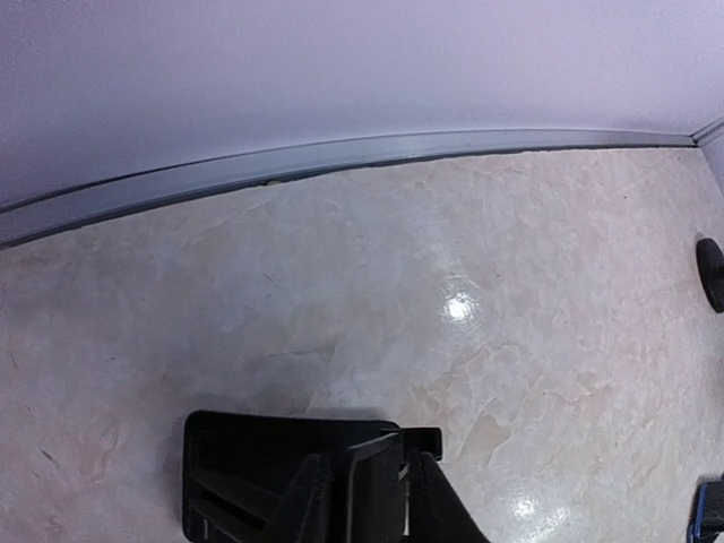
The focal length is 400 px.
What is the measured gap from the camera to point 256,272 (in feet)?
0.70

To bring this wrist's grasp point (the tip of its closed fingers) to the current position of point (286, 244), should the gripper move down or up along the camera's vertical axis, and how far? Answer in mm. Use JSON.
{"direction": "up", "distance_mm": 66}

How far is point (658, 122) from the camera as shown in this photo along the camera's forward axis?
18.62 inches

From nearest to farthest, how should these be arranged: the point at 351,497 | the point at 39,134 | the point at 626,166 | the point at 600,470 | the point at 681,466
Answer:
the point at 351,497 < the point at 39,134 < the point at 600,470 < the point at 681,466 < the point at 626,166

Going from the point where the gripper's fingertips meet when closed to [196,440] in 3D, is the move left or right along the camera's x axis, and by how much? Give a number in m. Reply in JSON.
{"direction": "left", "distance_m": 0.075}

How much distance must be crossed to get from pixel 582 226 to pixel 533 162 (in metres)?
0.07

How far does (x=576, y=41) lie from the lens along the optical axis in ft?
0.76

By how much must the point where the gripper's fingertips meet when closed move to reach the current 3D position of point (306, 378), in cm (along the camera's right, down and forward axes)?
(-3.2, 0.6, 11.2)

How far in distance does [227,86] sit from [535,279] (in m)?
0.25

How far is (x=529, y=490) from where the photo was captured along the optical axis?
230mm

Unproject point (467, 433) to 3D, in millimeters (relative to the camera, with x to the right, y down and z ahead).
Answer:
(65, 100, 228)

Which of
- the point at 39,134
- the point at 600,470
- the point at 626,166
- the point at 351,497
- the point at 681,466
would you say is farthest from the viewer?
the point at 626,166

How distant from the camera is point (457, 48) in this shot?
0.21m

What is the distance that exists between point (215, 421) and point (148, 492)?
6.0 cm

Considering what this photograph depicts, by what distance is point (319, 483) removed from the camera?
3.14 inches

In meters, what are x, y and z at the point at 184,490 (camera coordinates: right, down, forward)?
(-0.084, 0.103, 0.156)

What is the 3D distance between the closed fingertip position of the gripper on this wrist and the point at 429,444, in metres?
0.07

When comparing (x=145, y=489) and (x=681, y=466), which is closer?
(x=145, y=489)

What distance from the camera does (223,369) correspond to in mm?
193

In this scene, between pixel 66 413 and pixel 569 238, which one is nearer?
pixel 66 413

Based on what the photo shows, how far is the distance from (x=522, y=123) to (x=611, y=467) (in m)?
0.32

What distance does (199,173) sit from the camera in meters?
0.23

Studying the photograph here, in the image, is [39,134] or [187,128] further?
[187,128]

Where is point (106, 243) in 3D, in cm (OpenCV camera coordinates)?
(-14.0, -1.6, 18.8)

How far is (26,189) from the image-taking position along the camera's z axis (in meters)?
0.18

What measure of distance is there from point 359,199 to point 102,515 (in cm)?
23.7

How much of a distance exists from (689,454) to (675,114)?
19.40 inches
